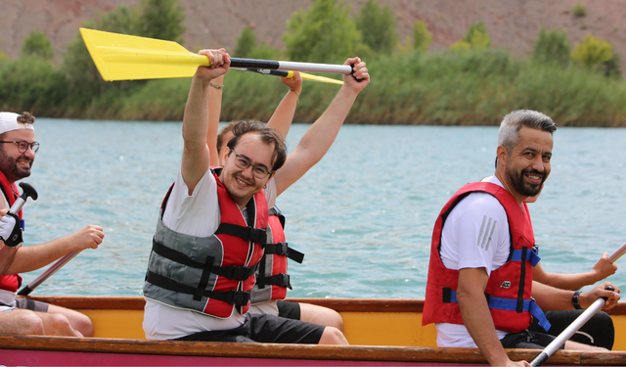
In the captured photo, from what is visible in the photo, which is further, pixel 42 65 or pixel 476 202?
pixel 42 65

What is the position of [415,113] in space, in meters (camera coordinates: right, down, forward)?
(4.16, -2.87, 26.66)

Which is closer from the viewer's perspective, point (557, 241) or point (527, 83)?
point (557, 241)

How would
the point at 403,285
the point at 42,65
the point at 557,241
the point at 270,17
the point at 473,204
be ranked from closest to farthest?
the point at 473,204 < the point at 403,285 < the point at 557,241 < the point at 42,65 < the point at 270,17

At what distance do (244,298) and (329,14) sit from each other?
41.2m

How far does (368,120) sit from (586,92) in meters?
8.87

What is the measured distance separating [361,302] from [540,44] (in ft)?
165

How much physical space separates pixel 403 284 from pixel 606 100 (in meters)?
23.1

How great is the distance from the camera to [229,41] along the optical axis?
70.6 metres

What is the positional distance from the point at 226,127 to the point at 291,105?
1.19 ft

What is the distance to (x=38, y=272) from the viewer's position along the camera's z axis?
6480 mm

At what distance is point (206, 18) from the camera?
7338 cm

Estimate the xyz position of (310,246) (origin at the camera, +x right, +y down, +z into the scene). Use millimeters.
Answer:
(-30, 766, 8008)

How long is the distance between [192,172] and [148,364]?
91cm

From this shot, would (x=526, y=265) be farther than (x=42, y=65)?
No

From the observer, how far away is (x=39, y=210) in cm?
1006

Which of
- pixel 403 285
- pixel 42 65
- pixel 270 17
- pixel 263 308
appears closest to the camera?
pixel 263 308

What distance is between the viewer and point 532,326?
2.92 metres

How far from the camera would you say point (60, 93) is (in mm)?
33562

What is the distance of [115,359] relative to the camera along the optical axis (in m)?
2.69

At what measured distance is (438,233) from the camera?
2475 millimetres

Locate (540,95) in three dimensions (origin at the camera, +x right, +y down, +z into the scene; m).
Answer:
(9.33, -3.61, 26.88)

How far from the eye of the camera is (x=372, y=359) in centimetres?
257
